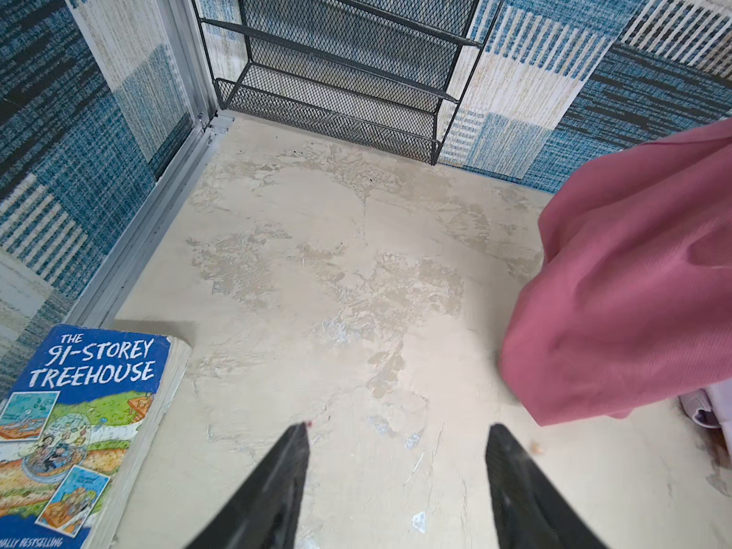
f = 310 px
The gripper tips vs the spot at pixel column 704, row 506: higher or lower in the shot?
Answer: Higher.
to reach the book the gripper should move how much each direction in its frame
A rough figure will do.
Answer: 291 mm left, then 171 mm down, then 116 mm forward.
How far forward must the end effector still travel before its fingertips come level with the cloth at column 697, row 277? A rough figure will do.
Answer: 139 mm.
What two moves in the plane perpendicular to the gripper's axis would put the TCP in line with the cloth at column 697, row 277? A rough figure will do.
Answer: 227 mm right, then 25 mm down.
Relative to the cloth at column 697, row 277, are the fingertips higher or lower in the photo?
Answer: Lower.
